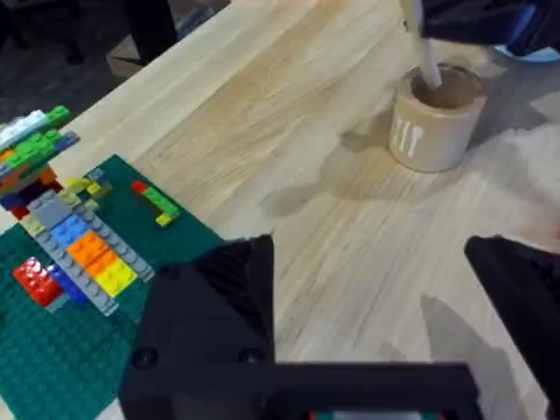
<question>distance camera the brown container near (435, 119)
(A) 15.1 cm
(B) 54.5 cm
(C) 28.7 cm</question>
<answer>(C)</answer>
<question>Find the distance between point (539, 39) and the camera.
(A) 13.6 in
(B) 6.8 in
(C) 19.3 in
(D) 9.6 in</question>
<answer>(D)</answer>
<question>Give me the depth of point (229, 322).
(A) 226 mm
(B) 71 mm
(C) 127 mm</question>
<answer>(C)</answer>
